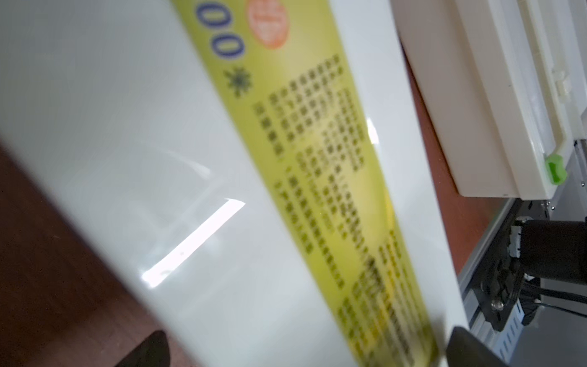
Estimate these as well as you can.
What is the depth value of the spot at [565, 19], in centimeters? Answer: 22.5 centimeters.
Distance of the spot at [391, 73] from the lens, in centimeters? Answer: 7.9 centimeters.
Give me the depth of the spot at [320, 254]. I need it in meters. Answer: 0.071 meters.
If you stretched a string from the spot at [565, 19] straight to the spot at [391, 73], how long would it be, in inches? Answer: 10.8 inches.
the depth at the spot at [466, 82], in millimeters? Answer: 213 millimeters.
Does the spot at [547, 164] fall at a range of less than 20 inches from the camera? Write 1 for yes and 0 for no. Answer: 1
